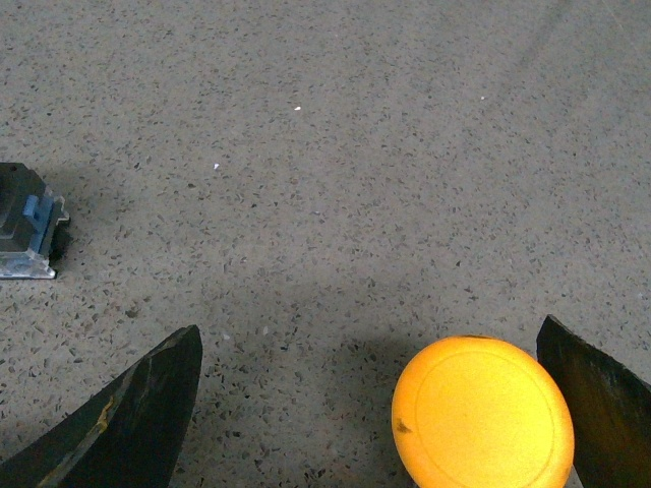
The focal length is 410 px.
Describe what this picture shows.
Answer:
A close view of a speckled grey surface shows a round orange-yellow object near a dark gripper finger at the lower right, another finger at the lower left, and part of a small dark block at the left edge.
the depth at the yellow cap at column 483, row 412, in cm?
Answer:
7.9 centimetres
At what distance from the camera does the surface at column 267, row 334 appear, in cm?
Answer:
16.1 centimetres
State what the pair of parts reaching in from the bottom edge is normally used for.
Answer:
Gripping and holding objects
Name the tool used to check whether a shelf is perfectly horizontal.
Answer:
A spirit level
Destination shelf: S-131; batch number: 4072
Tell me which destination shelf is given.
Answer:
The destination shelf is S-131.
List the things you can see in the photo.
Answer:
There is a round orange-yellow cap-like object, a small dark block with a bluish, clear-looking side, and two dark gripper fingers over a speckled grey surface.
